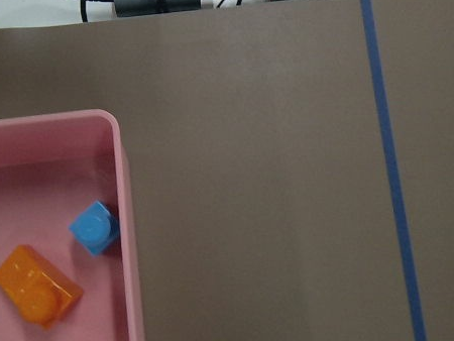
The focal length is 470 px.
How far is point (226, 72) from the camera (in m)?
0.417
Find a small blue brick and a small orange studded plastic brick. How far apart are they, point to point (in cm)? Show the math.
Small blue brick: at (96, 228), depth ~ 33.4 cm
Small orange studded plastic brick: at (40, 290), depth ~ 33.1 cm
Difference across the image ~ 5.8 cm
Depth difference = 33.4 - 33.1 = 0.3 cm
Total distance = sqrt(difference across the image**2 + depth difference**2) = sqrt(5.8**2 + 0.3**2) = 5.8 cm
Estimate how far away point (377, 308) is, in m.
0.390
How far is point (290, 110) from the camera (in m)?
0.414
